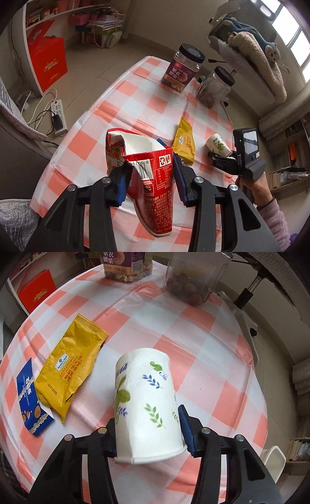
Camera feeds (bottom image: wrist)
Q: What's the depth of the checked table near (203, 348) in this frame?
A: Somewhere near 16.3 cm.
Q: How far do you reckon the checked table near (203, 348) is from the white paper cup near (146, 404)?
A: I'd say 13.3 cm.
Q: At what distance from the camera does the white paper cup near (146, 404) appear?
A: Close to 7.2 cm.
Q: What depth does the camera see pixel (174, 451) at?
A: Roughly 6.6 cm from the viewpoint.
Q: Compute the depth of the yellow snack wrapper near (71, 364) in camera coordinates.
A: About 12.6 cm.
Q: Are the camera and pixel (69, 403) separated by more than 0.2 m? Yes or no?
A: No.
